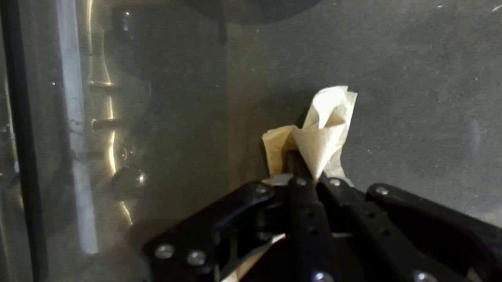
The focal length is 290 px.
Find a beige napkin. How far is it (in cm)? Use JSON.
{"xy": [318, 140], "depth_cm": 13.7}
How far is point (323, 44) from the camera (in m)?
0.165
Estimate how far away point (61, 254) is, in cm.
22.6
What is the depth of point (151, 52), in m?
0.189
